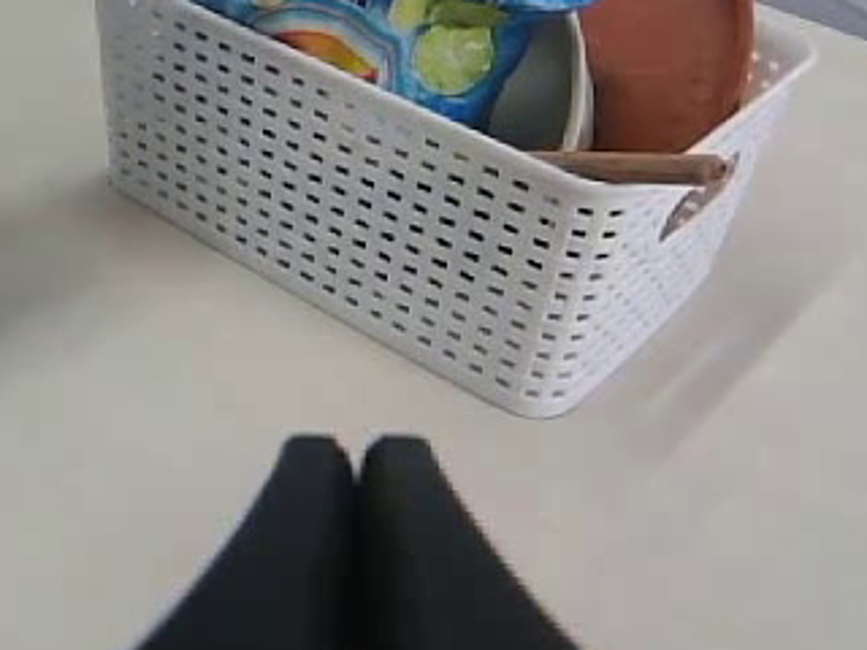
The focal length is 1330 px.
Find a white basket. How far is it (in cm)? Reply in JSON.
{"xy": [505, 272], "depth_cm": 38.2}
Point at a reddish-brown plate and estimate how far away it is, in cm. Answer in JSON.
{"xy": [667, 28], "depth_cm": 43.6}
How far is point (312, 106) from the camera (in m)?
0.403
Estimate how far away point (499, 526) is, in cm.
37.2
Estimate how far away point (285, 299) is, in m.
0.451
